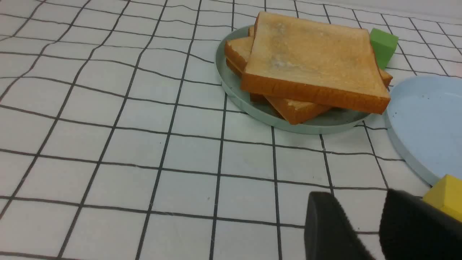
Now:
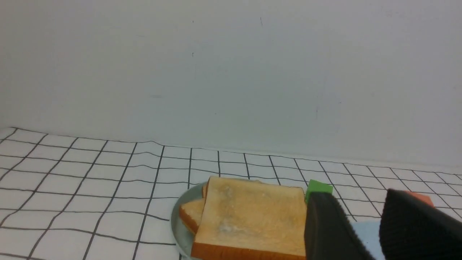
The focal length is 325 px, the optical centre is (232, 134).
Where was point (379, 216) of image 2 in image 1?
[445, 73]
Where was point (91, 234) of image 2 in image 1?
[134, 67]
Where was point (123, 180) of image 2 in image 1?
[162, 19]
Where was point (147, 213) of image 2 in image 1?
[190, 53]
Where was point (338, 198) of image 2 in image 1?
[399, 53]
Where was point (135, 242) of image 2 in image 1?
[179, 80]
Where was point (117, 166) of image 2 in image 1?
[154, 5]
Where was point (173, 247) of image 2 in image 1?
[218, 87]
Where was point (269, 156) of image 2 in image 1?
[323, 5]
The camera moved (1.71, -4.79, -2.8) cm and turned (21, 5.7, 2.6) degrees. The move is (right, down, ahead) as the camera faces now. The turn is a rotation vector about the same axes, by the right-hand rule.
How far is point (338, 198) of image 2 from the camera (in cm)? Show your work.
Same point in image 1: (399, 53)
Lens distortion: small
Corrected for the turn = (399, 53) rotated by (-21, -5.7, -2.6) degrees = (355, 169)
Disparity in y = 169 - 198 = -29 px
Pixels from centre = 169 - 134 = 35 px
Depth = (focal length * move down - pixels from centre * move ahead) / disparity = (325 * (-4.79) - 35 * (-2.8)) / (-29) = (-1556.75 - (-98)) / (-29) = -1458.75 / (-29) = 50.3 cm
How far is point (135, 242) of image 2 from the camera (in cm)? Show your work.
Same point in image 1: (179, 80)
Lens distortion: small
Corrected for the turn = (179, 80) rotated by (-21, -5.7, -2.6) degrees = (145, 204)
Disparity in y = 204 - 242 = -38 px
Pixels from centre = 204 - 134 = 70 px
Depth = (focal length * move down - pixels from centre * move ahead) / disparity = (325 * (-4.79) - 70 * (-2.8)) / (-38) = (-1556.75 - (-196)) / (-38) = -1360.75 / (-38) = 35.8 cm
